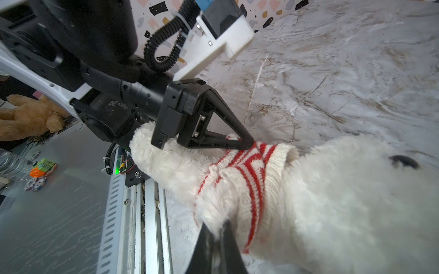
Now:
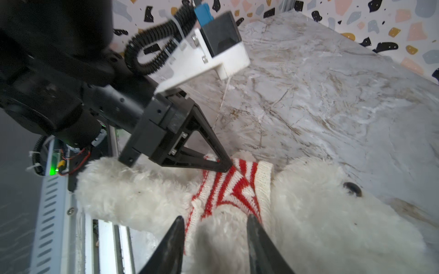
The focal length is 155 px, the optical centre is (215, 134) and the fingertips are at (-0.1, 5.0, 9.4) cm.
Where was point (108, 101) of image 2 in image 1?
[139, 98]
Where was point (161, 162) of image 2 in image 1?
[187, 145]
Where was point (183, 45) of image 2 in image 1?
[191, 36]
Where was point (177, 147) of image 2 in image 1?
[198, 130]
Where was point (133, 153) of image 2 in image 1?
[161, 136]
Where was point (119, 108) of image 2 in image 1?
[148, 102]
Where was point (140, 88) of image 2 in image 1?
[161, 82]
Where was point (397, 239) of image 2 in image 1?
out of view
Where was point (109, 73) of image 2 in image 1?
[135, 70]
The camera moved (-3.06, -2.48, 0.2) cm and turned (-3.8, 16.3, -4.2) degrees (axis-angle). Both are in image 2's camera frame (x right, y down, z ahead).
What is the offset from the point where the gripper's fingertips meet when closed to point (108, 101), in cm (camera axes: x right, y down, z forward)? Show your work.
Match in image 1: (139, 98)
Lens distortion: small
Corrected for the turn = (139, 98) rotated by (3.8, -16.3, 4.2) degrees = (75, 69)
Disparity in x = 75 - 108 = -33 px
Pixels from centre = 75 - 215 = -140 px
Depth = (focal length · move right - pixels from centre · move ahead) / disparity = (155 · (-3.06) - (-140) · 0.2) / (-33) = (-474.3 - (-28)) / (-33) = -446.3 / (-33) = 13.5 cm
Right of the camera ≈ -9.4 cm
Down from the camera ≈ -2.7 cm
Offset = (right, down, depth) - fingertips = (-9.4, -2.7, 13.5) - (-0.1, 5.0, 9.4) = (-9.3, -7.7, 4.1) cm
Between the fingers? no
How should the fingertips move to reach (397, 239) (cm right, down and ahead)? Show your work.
Match in image 1: out of view, so can't triangulate
Depth ≈ 11.4 cm
Right of the camera ≈ 13.4 cm
Down from the camera ≈ 7.3 cm
Offset = (right, down, depth) - fingertips = (13.4, 7.3, 11.4) - (-0.1, 5.0, 9.4) = (13.5, 2.3, 2.0) cm
Between the fingers? no
